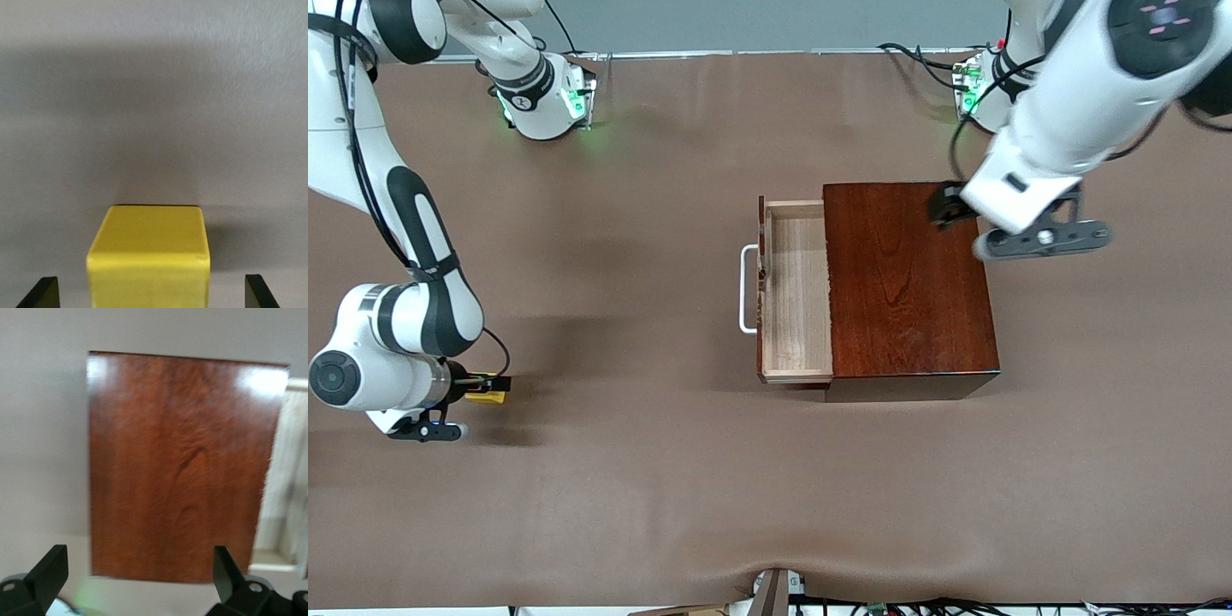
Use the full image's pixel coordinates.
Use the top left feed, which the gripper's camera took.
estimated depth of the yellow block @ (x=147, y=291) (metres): 0.129
